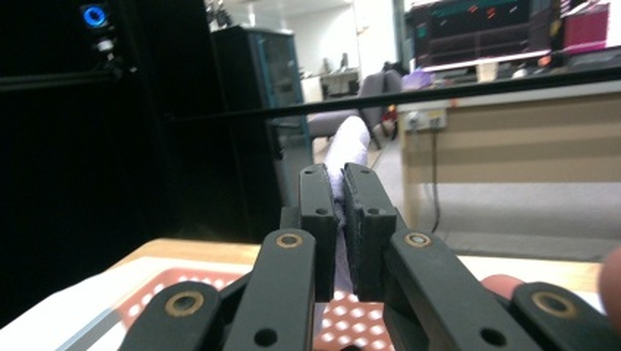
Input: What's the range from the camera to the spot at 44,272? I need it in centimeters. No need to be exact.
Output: 107 centimeters, roughly.
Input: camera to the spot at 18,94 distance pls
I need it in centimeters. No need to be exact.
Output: That's 101 centimeters.
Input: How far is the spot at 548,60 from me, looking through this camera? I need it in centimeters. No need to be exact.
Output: About 138 centimeters from the camera.
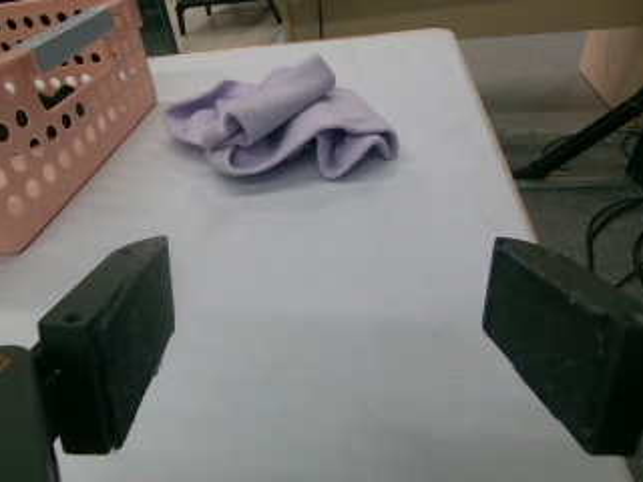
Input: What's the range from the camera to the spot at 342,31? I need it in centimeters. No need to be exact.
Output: 145 centimeters, roughly.
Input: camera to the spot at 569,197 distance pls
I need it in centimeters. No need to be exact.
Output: That's 128 centimeters.
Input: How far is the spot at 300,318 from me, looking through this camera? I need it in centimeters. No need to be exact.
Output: About 16 centimeters from the camera.
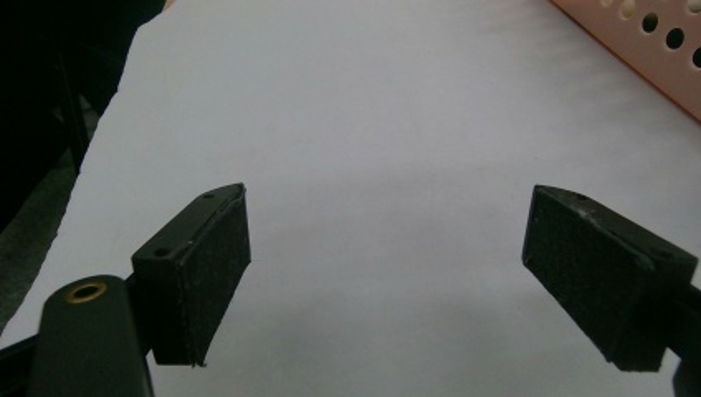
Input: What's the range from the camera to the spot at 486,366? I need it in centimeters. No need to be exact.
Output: 11 centimeters, roughly.
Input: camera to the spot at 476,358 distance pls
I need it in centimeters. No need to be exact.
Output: That's 12 centimeters.
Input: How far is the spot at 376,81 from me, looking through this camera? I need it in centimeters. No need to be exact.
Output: About 21 centimeters from the camera.
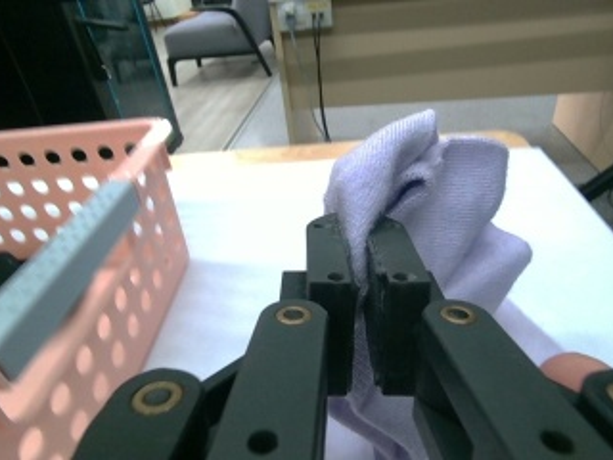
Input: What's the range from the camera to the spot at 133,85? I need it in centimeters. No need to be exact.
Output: 162 centimeters, roughly.
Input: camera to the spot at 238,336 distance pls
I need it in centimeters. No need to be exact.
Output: That's 20 centimeters.
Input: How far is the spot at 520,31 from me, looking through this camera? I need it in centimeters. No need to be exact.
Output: About 124 centimeters from the camera.
